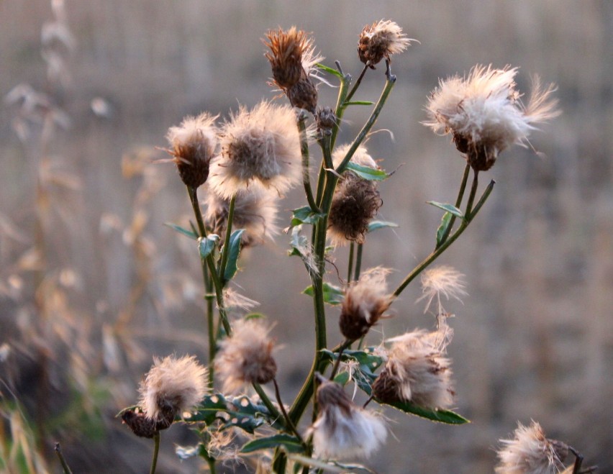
approx. length of the thistle bud at column 193, row 147 ... 1.9 centimeters
width of the thistle flower head at column 487, row 112 ... 3.7 centimeters
the brown seed capsule at column 352, row 208 tip-to-tip length ... 2.0 centimeters
the green stem at column 210, row 261 grip opening ... 0.2 centimeters
the brown seed capsule at column 352, row 208 width (real) ... 1.3 centimeters
width (the thistle bud at column 193, row 147) ... 1.2 centimeters
